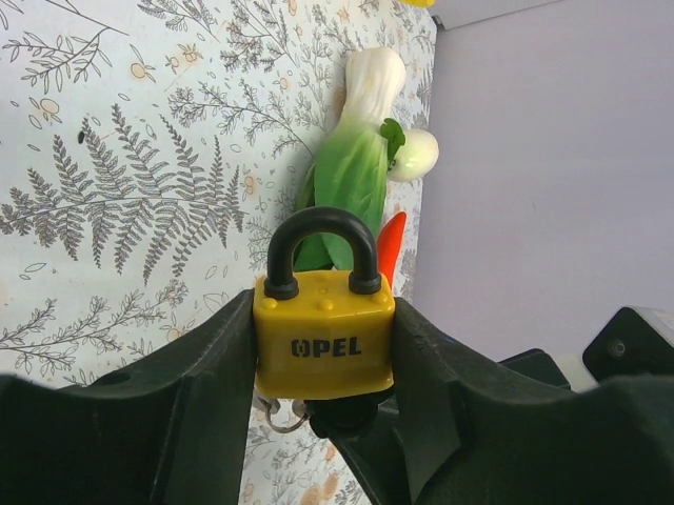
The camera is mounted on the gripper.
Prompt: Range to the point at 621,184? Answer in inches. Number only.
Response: 20.8

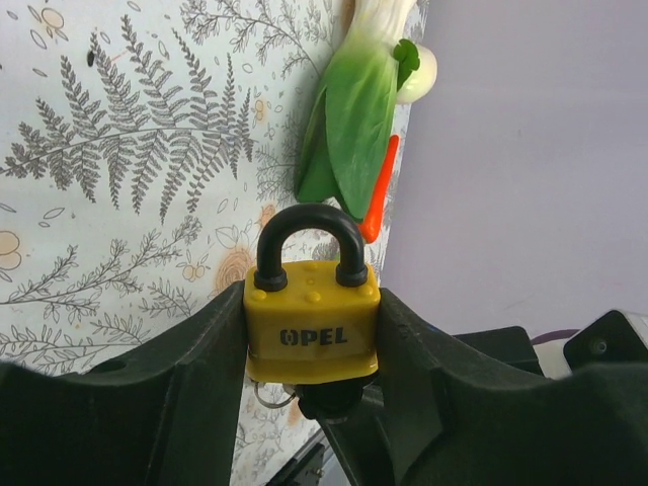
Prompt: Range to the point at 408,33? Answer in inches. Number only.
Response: 20.3

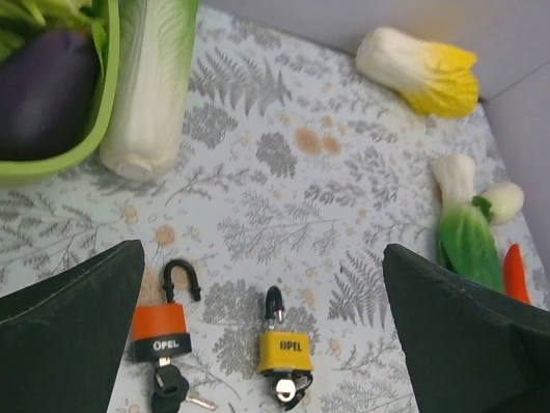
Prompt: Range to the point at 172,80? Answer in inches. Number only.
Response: 14.2

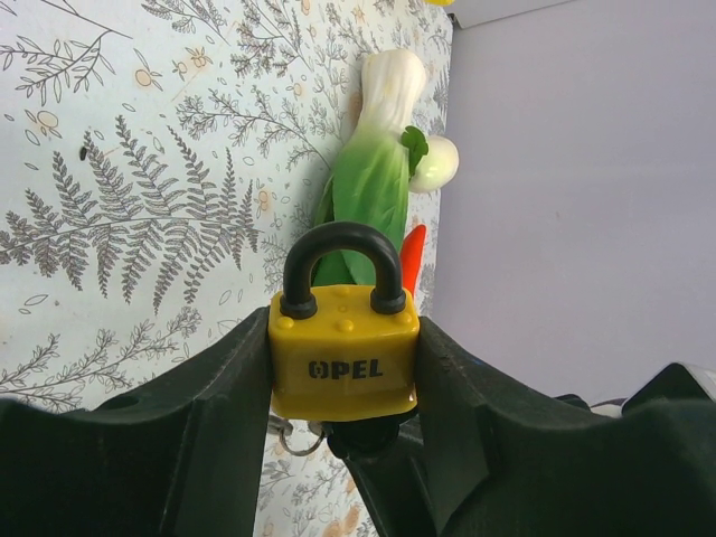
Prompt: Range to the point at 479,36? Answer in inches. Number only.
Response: 26.0

